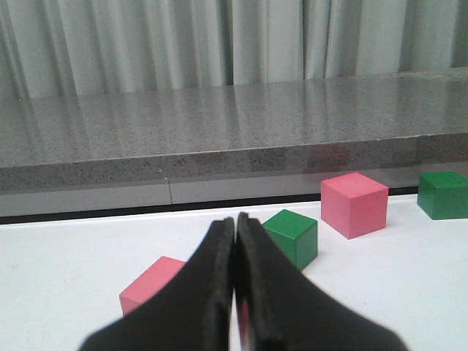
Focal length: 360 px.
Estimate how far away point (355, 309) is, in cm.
34.7
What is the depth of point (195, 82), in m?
1.150
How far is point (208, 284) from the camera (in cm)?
7.8
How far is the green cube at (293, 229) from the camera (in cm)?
40.9
